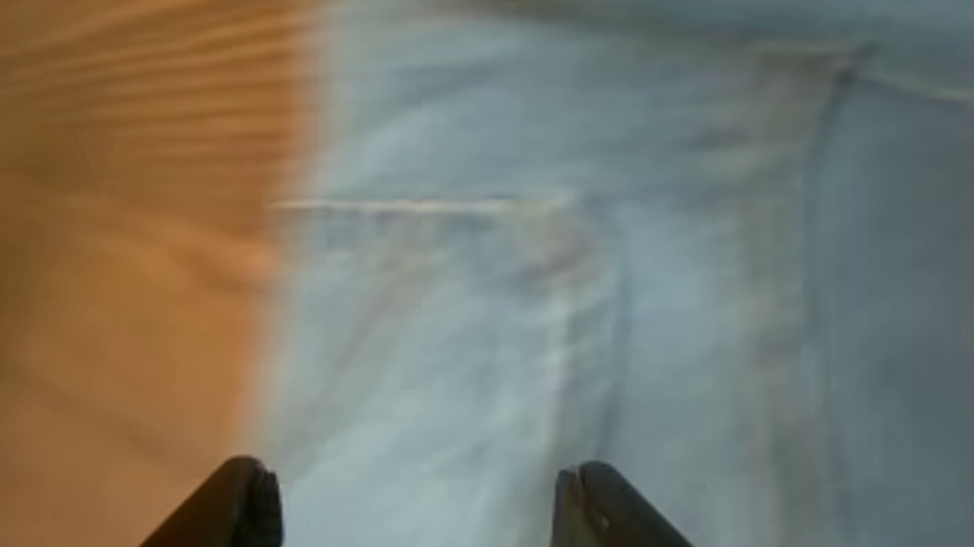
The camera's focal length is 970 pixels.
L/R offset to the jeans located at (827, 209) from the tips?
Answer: 3.0 inches right to line up with the jeans located at (827, 209).
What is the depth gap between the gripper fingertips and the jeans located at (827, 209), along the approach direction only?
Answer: 3.3 inches more.
